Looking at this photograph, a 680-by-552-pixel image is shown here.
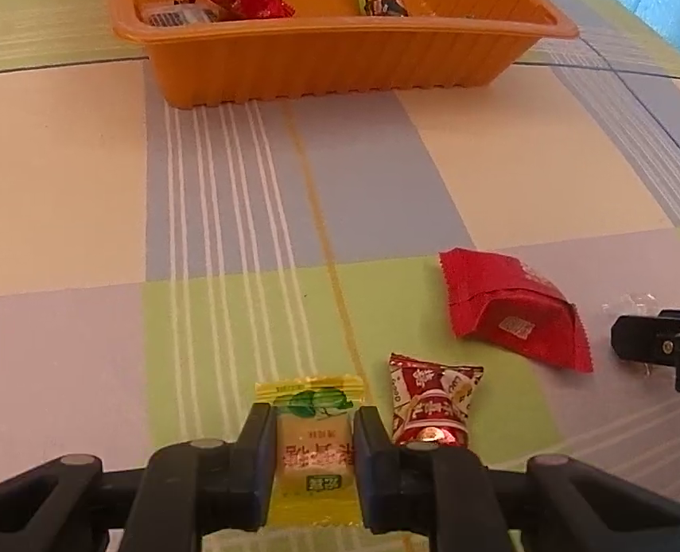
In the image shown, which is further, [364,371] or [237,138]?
[237,138]

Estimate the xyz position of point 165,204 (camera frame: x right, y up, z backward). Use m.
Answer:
(-0.076, 0.032, -0.251)

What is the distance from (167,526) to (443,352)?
0.549ft

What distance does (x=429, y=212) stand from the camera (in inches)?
10.91

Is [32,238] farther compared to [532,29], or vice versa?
[532,29]

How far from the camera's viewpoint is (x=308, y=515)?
0.457 feet

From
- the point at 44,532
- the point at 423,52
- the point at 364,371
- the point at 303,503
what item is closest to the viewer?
the point at 44,532

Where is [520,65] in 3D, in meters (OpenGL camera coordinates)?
(0.132, 0.153, -0.400)

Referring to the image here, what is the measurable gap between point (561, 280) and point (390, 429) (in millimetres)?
119

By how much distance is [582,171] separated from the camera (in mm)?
326

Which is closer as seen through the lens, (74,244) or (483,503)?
(483,503)

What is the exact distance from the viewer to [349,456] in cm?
13.8

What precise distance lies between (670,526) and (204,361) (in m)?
0.166

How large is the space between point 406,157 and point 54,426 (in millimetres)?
211

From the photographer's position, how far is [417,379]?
20.0cm

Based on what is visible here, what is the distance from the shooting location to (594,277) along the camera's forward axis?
270 millimetres

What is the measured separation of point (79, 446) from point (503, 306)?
0.160 meters

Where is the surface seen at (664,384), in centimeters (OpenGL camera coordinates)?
(14.5, -4.8, -23.4)

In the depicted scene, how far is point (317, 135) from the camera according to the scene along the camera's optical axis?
0.300 m

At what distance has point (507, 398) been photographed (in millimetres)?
216

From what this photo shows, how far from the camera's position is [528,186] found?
12.06 inches

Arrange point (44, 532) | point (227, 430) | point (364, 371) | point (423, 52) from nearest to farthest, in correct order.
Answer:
point (44, 532) < point (227, 430) < point (364, 371) < point (423, 52)

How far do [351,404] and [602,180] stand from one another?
0.248 metres
